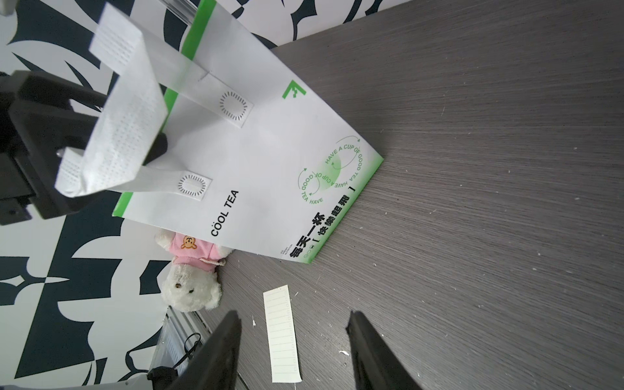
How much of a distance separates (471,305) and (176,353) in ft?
2.337

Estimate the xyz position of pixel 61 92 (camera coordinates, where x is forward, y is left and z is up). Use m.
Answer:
(0.174, 0.191, 0.078)

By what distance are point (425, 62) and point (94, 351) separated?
97.9cm

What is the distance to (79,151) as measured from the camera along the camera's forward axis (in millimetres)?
135

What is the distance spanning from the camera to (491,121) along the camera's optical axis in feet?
0.843

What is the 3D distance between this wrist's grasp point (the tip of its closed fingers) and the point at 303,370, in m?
0.333

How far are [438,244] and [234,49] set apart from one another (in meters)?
0.291

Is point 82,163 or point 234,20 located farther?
point 234,20

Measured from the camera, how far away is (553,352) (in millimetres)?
194

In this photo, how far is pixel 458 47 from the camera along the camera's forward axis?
0.299 meters

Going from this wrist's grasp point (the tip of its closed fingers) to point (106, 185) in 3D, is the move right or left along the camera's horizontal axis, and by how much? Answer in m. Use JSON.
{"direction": "left", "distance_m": 0.117}

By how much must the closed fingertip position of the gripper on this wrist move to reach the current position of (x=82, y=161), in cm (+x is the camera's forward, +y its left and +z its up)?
(3.0, 12.6, 6.9)

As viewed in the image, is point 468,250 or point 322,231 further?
point 322,231

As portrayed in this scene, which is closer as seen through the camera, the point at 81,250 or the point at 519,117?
the point at 519,117

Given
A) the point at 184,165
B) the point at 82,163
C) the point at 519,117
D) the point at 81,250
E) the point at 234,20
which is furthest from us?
the point at 81,250

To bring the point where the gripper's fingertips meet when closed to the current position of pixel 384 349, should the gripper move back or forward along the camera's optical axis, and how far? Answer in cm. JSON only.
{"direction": "back", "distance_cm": 2.6}

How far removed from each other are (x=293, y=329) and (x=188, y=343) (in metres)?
0.373

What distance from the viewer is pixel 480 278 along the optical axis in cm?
23.6

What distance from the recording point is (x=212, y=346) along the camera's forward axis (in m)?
0.073

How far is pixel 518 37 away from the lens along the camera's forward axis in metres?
0.257

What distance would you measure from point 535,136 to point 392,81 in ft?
0.642

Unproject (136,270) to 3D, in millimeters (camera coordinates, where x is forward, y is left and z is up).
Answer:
(618, 464, -195)

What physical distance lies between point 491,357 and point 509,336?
2.7 cm

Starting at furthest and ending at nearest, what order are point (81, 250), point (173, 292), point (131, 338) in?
point (131, 338), point (81, 250), point (173, 292)

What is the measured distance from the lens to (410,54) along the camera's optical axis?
0.342 m

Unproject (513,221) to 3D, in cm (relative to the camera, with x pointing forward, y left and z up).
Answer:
(22.8, -22.2, -2.5)

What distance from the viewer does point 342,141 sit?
0.269 m
